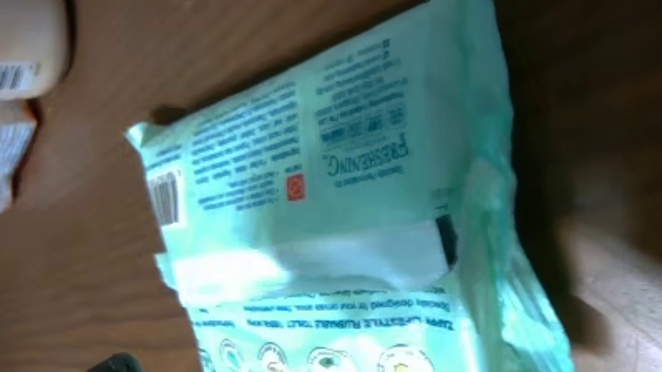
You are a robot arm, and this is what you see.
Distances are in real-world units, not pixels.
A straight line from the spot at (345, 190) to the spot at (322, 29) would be 5 cm long.
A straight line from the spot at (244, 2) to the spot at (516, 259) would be 10 cm long.
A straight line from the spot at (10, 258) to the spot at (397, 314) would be 27 cm long.
